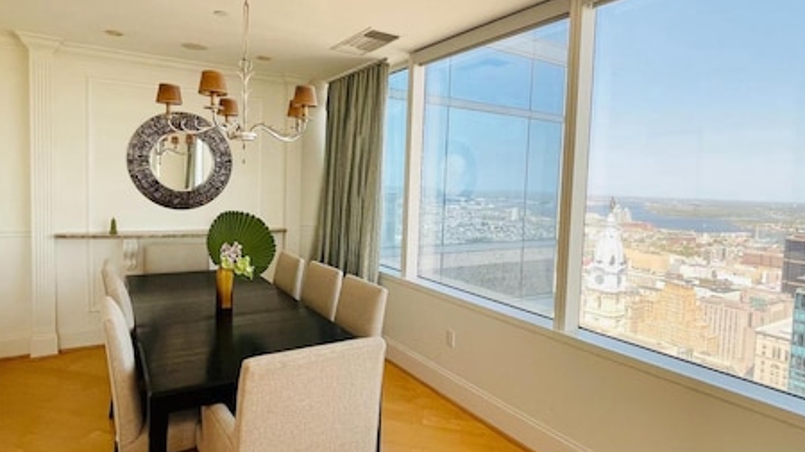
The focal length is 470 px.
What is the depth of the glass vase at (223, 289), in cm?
251.0
